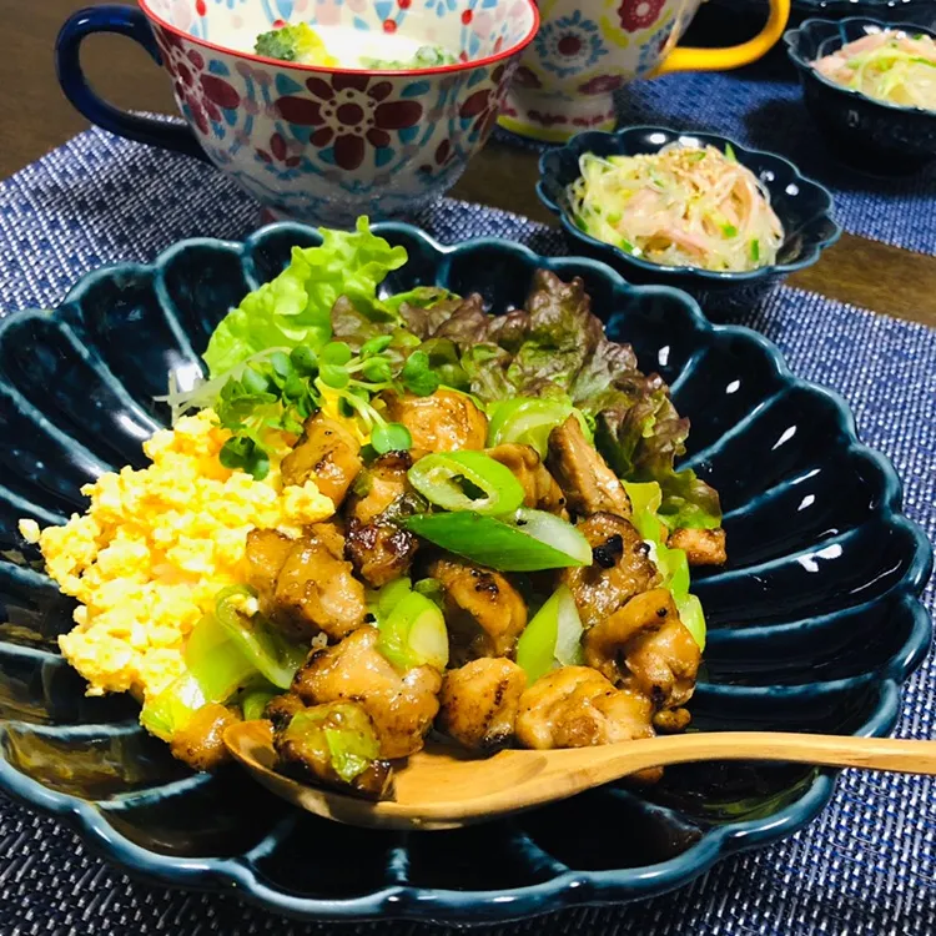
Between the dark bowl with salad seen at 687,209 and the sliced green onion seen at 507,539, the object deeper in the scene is the dark bowl with salad.
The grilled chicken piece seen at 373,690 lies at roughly 287 millimeters from the camera.
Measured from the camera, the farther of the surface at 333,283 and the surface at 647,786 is the surface at 333,283.
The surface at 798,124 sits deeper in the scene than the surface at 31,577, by 320 millimeters.
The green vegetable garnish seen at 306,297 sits 370 millimeters from the camera.
